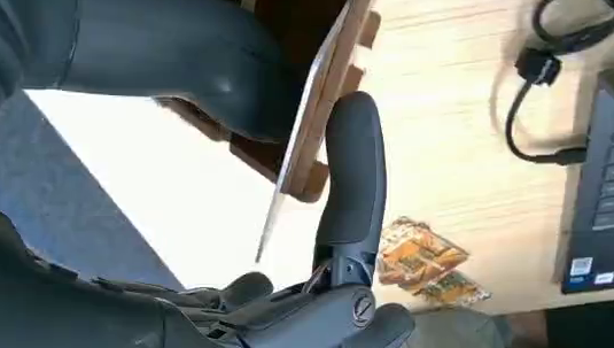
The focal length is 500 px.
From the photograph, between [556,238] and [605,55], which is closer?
[605,55]

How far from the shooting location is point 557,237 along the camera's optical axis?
16.95 inches

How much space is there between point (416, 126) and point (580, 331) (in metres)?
0.36

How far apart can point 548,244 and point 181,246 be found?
0.33m

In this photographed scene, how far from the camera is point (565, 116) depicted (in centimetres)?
33.5

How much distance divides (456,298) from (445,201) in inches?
6.04

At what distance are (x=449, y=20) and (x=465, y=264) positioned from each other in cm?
25.7

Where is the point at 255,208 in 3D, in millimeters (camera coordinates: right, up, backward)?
(-41, -28, -404)

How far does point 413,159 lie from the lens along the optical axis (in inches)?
14.38

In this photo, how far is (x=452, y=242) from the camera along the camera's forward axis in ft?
1.44

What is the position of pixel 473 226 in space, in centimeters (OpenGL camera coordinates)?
(14.3, -4.5, -42.1)

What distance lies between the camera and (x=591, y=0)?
0.903ft

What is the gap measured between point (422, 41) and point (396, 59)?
1.9cm

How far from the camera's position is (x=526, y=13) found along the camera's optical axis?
0.926 ft

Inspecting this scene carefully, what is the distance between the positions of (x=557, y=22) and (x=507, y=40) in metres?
0.03

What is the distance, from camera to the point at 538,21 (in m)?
0.28

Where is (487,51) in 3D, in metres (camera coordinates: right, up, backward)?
(0.110, 0.075, -0.301)

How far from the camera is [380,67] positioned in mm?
308

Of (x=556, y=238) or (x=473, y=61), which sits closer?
(x=473, y=61)

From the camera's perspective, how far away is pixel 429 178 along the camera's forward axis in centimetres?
38.0

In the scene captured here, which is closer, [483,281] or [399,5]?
[399,5]
